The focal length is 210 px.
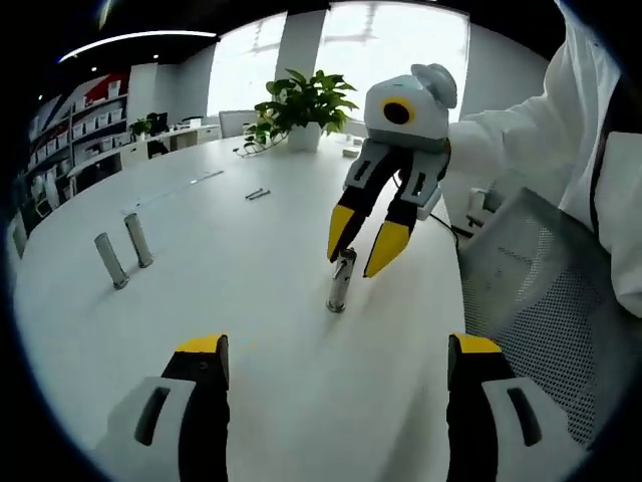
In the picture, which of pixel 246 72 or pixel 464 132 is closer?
pixel 464 132

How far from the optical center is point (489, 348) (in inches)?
2.94

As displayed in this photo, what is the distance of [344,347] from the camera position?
160 millimetres

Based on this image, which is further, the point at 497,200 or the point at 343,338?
the point at 497,200

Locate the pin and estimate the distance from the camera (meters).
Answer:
[341,282], 0.169 meters

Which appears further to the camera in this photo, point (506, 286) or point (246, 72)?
point (246, 72)

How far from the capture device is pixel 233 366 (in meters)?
0.127

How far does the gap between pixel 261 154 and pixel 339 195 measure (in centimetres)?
45.5

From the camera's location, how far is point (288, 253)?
9.85 inches

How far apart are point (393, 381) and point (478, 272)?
0.705 feet

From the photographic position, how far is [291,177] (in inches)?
19.49

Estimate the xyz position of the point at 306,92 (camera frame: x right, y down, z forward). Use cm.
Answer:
(-11.2, -60.1, 68.0)

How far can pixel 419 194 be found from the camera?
167 millimetres

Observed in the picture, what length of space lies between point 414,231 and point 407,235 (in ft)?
0.683

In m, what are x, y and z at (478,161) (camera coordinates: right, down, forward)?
(0.175, -0.101, 0.199)

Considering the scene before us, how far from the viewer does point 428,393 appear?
0.127 m

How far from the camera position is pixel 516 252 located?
0.686ft

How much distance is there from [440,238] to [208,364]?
0.374 m
